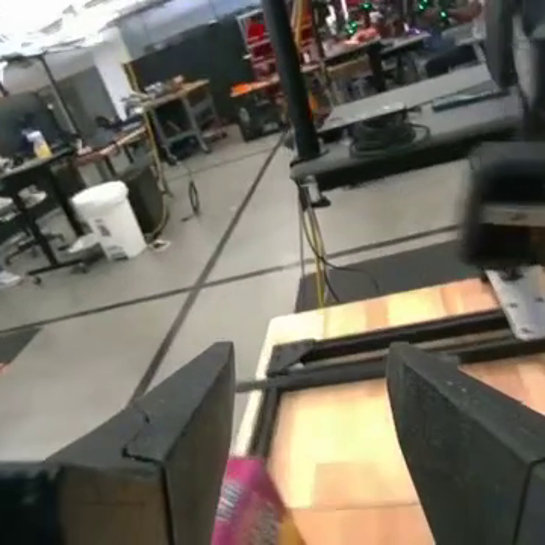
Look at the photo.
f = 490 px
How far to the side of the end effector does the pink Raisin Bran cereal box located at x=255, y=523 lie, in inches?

Around 0.7 in left.

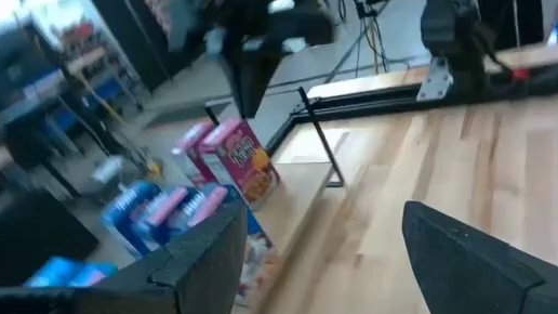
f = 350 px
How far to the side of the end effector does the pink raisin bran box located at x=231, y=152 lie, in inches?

Around 3.8 in left.

